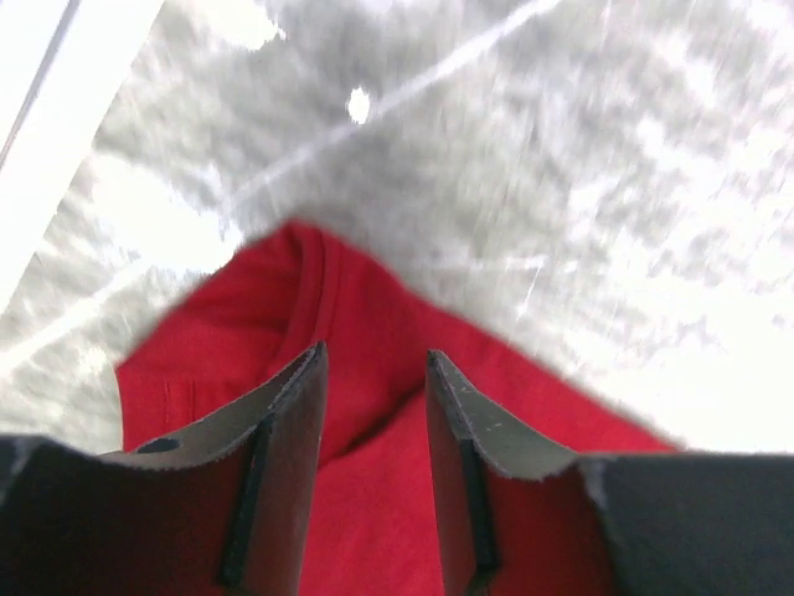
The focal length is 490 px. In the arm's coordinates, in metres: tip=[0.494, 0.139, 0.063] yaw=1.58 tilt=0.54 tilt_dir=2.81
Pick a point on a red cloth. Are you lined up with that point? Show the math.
Red cloth: pixel (299, 288)
Spot straight below the gripper: (360, 310)
Gap right in the image ≈ -0.022 m
Gap up in the image ≈ 0.009 m
Image right, in the arm's axes = (cos(yaw), sin(yaw)) = (cos(1.58), sin(1.58)) = (-0.009, 1.000)
Image up, in the arm's axes = (-sin(yaw), cos(yaw)) = (-1.000, -0.009)
Move = gap right * image right + gap up * image up = -0.022 * (-0.009, 1.000) + 0.009 * (-1.000, -0.009) = (-0.009, -0.022) m
Target = tip + move = (0.494, 0.139) + (-0.009, -0.022) = (0.485, 0.117) m
Length of the move = sqrt((-0.009)^2 + (-0.022)^2) = 0.024 m
Lined up (within 0.02 m)? 0.024 >= 0.02, so no
